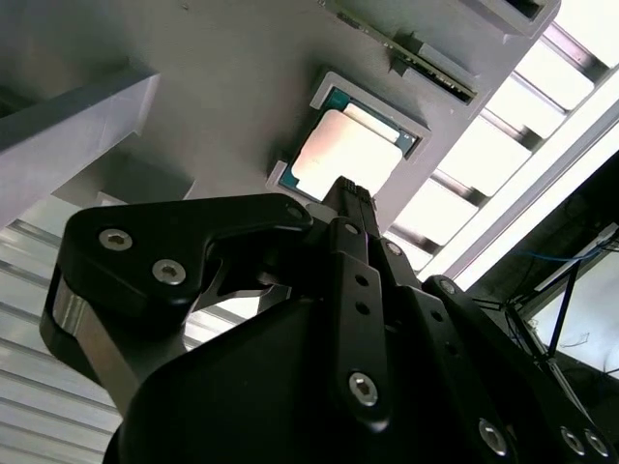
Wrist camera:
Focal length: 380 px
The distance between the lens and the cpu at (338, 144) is 18 centimeters.
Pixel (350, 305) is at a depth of 8 centimeters.
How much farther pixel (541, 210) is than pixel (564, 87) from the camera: 3 centimeters.
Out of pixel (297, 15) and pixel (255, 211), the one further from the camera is pixel (297, 15).
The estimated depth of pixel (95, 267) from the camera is 7 centimeters.
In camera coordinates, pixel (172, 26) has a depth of 17 centimeters.
